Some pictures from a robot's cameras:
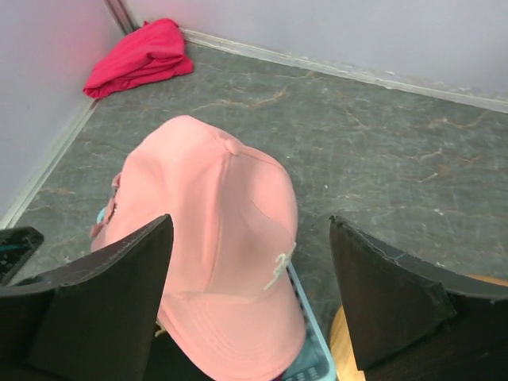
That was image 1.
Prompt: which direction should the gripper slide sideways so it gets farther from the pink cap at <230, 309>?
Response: right

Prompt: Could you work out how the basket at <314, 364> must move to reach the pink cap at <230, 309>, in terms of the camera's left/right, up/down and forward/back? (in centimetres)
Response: left 8.7; up 8.1; back 5.3

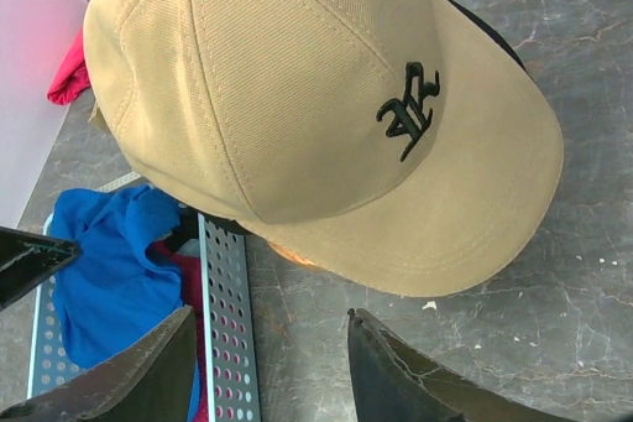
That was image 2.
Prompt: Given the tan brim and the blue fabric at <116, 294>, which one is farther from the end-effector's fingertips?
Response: blue fabric

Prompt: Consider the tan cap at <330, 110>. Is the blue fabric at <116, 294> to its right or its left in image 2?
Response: left

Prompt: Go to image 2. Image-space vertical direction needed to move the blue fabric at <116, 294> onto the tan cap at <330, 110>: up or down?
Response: up

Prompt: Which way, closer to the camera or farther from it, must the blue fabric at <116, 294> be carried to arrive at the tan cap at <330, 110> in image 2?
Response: closer

